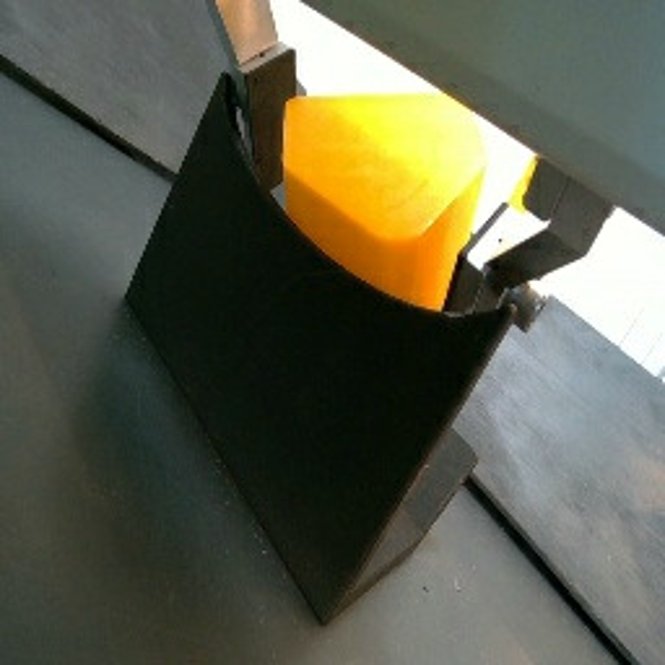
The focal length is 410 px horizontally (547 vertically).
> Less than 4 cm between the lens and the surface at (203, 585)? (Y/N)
N.
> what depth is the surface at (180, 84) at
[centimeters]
39.2
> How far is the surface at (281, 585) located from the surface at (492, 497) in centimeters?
23.4
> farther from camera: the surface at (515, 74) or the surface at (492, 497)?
surface at (492, 497)
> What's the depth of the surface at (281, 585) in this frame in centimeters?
10.4
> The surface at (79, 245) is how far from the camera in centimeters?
16.5
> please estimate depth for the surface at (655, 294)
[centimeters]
43.8
